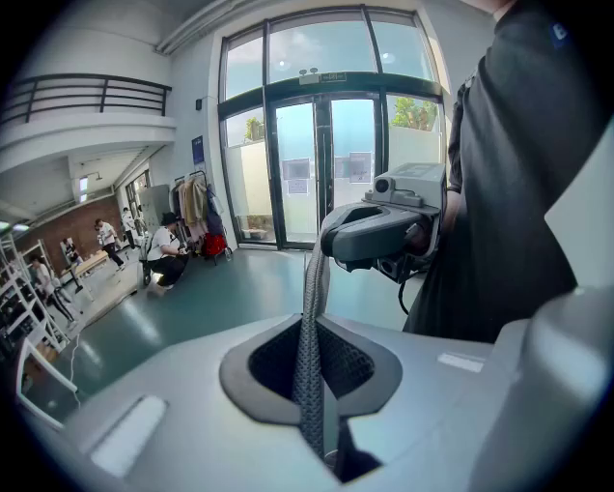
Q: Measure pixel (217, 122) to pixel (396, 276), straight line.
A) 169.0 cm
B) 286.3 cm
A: B)
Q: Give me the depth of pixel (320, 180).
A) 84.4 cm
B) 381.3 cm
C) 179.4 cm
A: C)
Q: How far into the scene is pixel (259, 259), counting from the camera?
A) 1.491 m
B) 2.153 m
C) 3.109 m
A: B)
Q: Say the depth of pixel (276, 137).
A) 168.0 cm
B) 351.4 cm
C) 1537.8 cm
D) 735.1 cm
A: A)
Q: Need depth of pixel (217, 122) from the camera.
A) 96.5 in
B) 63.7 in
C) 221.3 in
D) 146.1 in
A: B)
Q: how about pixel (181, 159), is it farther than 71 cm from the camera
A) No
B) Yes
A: B)
